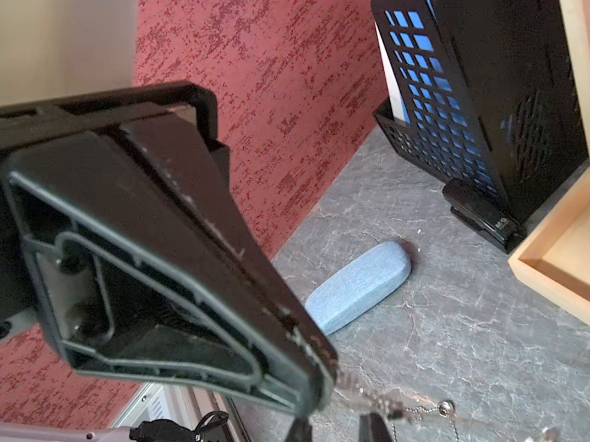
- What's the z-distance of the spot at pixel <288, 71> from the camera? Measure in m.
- 0.662 m
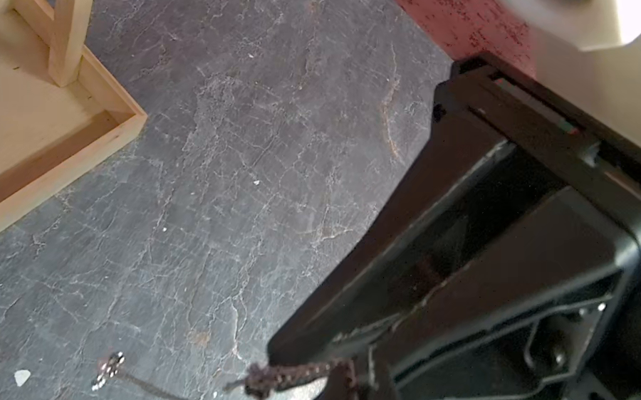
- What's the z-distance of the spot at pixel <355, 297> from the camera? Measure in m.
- 0.124 m
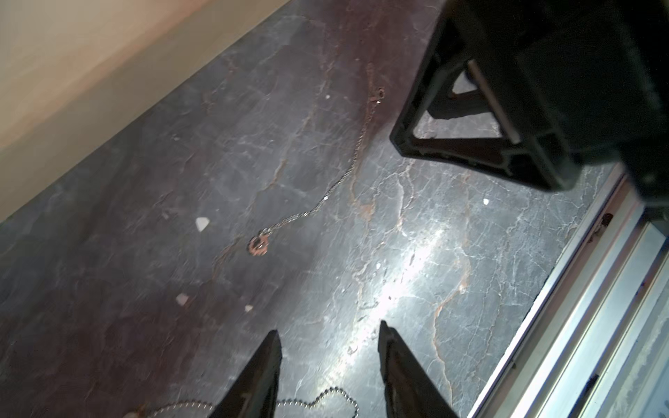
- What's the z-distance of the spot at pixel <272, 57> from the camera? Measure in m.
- 0.179 m
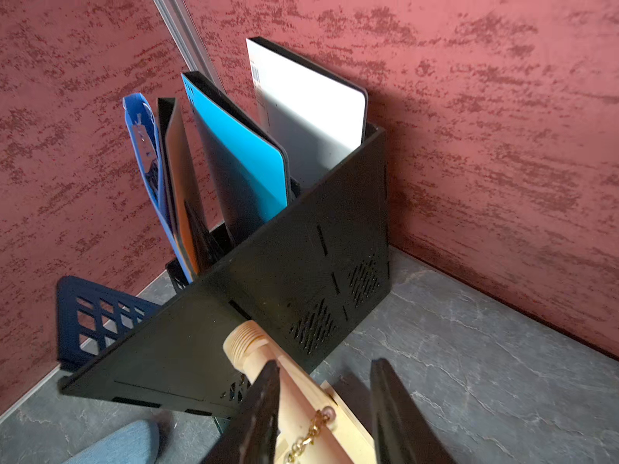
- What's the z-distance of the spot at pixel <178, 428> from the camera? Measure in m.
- 0.377 m
